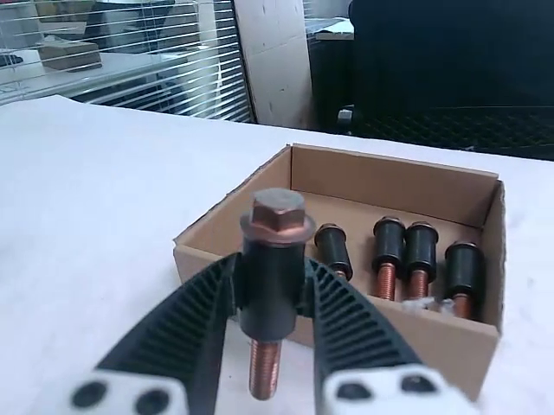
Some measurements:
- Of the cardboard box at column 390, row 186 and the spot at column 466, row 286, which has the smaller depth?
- the spot at column 466, row 286
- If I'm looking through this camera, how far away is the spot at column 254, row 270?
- approximately 115mm
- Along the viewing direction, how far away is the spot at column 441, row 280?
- approximately 227mm
